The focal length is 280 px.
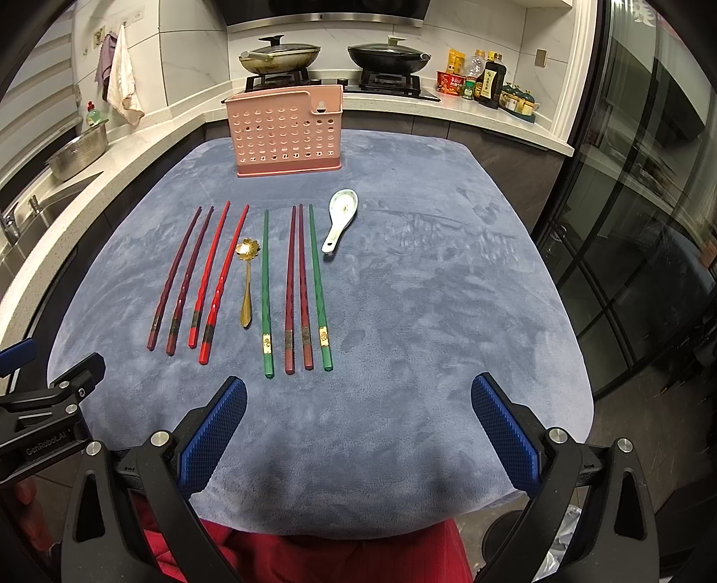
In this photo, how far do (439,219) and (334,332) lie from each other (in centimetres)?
22.6

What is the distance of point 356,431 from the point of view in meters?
0.196

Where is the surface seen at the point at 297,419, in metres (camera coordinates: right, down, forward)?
(-0.049, 0.091, 0.199)

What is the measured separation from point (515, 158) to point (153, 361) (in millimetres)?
1126

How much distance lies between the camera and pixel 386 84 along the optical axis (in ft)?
2.706

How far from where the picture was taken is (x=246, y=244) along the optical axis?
0.983 feet

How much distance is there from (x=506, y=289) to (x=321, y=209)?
0.852 ft

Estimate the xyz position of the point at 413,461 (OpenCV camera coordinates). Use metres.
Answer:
(0.040, 0.120, 0.182)

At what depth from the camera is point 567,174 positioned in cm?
81.2

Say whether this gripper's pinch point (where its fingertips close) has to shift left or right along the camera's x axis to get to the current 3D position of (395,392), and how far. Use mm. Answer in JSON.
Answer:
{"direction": "right", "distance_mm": 27}

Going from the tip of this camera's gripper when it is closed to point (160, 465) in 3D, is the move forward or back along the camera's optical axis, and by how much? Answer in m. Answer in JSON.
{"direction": "back", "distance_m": 0.078}

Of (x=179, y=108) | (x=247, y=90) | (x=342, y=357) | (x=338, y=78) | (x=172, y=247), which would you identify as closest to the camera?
(x=342, y=357)

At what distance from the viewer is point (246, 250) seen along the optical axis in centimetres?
29.5

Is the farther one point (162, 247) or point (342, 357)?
point (162, 247)

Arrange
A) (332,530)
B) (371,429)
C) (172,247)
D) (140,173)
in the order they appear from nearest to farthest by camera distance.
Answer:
(332,530) → (371,429) → (172,247) → (140,173)

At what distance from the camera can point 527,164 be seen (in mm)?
812

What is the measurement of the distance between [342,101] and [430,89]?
0.961m

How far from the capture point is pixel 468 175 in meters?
0.470

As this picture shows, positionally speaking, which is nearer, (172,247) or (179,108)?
(172,247)

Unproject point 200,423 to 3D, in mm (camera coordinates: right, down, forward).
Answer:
(-53, 40, 74)

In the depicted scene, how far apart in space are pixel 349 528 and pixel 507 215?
46.3cm

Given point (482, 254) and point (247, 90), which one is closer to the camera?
point (482, 254)

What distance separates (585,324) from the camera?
82.1 cm

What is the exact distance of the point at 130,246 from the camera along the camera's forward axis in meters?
0.315

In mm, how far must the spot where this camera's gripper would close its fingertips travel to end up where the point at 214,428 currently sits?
72

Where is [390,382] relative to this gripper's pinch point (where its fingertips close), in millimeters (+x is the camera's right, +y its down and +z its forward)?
(24, 30, 93)
